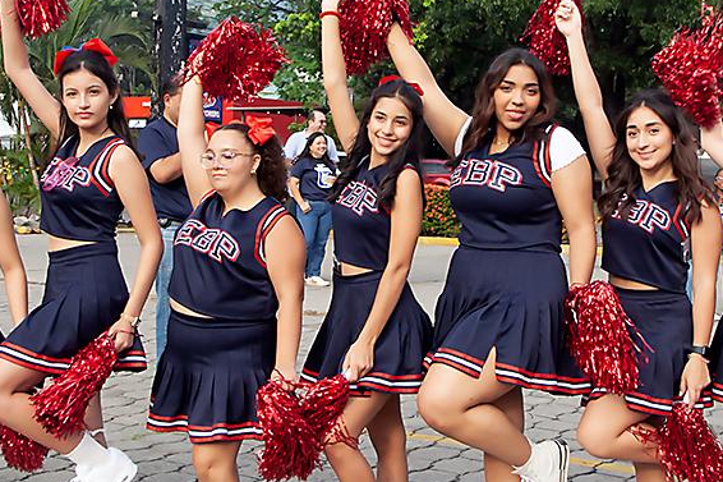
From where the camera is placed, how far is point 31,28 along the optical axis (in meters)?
5.08

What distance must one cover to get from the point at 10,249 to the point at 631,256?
2132 millimetres

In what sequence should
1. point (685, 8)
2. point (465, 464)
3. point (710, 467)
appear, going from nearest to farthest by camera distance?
point (710, 467) → point (465, 464) → point (685, 8)

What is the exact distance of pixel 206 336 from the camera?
4523mm

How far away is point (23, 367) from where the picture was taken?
4.50 metres

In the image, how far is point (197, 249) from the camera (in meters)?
4.49

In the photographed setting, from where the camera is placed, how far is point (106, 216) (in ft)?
15.4

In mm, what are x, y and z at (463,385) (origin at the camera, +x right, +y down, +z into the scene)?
(331, 469, 4354)

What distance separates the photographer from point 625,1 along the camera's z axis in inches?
971

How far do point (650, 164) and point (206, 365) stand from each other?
5.33ft

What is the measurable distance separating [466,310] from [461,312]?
0.07ft

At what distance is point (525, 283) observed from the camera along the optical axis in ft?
14.5

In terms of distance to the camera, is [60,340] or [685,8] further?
[685,8]

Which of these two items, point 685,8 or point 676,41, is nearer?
point 676,41

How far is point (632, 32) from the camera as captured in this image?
2551 cm

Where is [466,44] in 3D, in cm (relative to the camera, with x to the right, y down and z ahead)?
(201, -374, 2540)

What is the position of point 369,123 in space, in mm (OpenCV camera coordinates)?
(30, -403, 4600)

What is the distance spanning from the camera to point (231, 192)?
14.7 feet

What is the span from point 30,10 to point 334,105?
1224 mm

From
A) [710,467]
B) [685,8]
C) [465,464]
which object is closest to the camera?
[710,467]

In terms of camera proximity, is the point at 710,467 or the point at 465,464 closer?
the point at 710,467

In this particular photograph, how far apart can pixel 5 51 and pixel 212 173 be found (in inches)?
46.7

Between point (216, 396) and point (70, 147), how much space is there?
108cm
